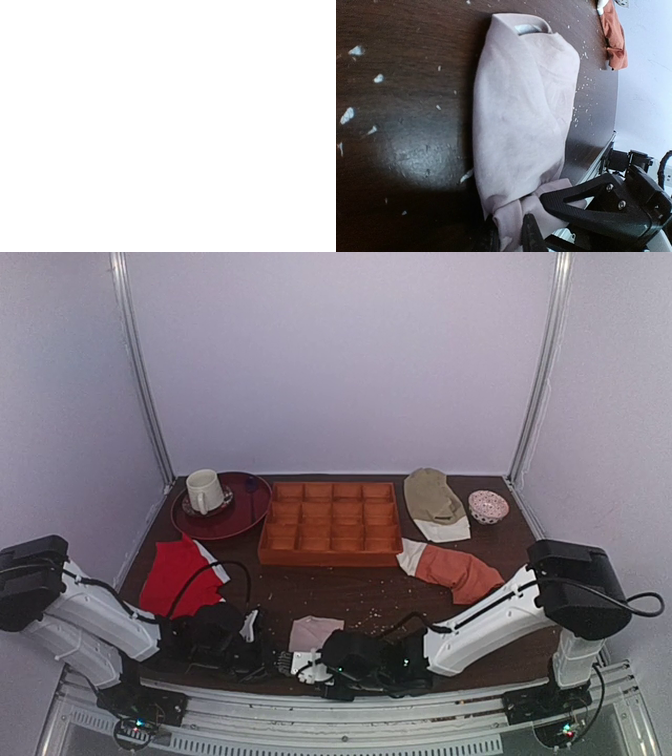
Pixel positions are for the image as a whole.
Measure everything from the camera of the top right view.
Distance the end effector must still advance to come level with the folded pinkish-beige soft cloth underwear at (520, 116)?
18 mm
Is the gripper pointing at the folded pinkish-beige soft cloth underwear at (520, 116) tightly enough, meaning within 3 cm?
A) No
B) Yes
A
